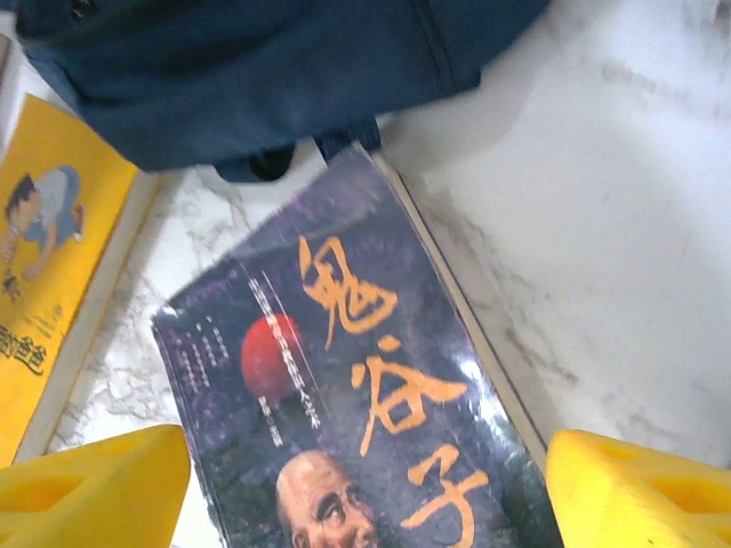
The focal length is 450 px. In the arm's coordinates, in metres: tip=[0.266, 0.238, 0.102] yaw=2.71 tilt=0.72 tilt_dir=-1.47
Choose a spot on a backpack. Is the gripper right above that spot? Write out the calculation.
Backpack: pixel (184, 82)
Where the gripper would land: (451, 414)
Offset right in the image ≈ -0.088 m
Offset up in the image ≈ 0.122 m
Image right, in the arm's axes = (cos(yaw), sin(yaw)) = (cos(2.71), sin(2.71)) = (-0.908, 0.418)
Image up, in the arm's axes = (-sin(yaw), cos(yaw)) = (-0.418, -0.908)
Move = offset right × image right + offset up × image up = -0.088 × (-0.908, 0.418) + 0.122 × (-0.418, -0.908) = (0.029, -0.148) m
Target = tip + move = (0.266, 0.238) + (0.029, -0.148) = (0.295, 0.090) m
Distance to move = √(0.029² + (-0.148)²) = 0.151 m
Lined up (within 0.02 m)? 0.151 ≥ 0.02, so no
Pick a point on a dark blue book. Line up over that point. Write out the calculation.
Dark blue book: pixel (354, 416)
Where the gripper would land: (451, 414)
Offset right in the image ≈ -0.039 m
Offset up in the image ≈ -0.004 m
Image right, in the arm's axes = (cos(yaw), sin(yaw)) = (cos(2.71), sin(2.71)) = (-0.908, 0.418)
Image up, in the arm's axes = (-sin(yaw), cos(yaw)) = (-0.418, -0.908)
Move = offset right × image right + offset up × image up = -0.039 × (-0.908, 0.418) + (-0.004) × (-0.418, -0.908) = (0.037, -0.013) m
Target = tip + move = (0.266, 0.238) + (0.037, -0.013) = (0.303, 0.225) m
Distance to move = √(0.037² + (-0.013)²) = 0.039 m
Lined up already (within 0.02 m)? 0.039 ≥ 0.02, so no
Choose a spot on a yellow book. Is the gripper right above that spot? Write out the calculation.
Yellow book: pixel (74, 200)
Where the gripper would land: (451, 414)
Offset right in the image ≈ -0.225 m
Offset up in the image ≈ 0.111 m
Image right, in the arm's axes = (cos(yaw), sin(yaw)) = (cos(2.71), sin(2.71)) = (-0.908, 0.418)
Image up, in the arm's axes = (-sin(yaw), cos(yaw)) = (-0.418, -0.908)
Move = offset right × image right + offset up × image up = -0.225 × (-0.908, 0.418) + 0.111 × (-0.418, -0.908) = (0.158, -0.195) m
Target = tip + move = (0.266, 0.238) + (0.158, -0.195) = (0.424, 0.043) m
Distance to move = √(0.158² + (-0.195)²) = 0.251 m
Lined up (within 0.02 m)? 0.251 ≥ 0.02, so no
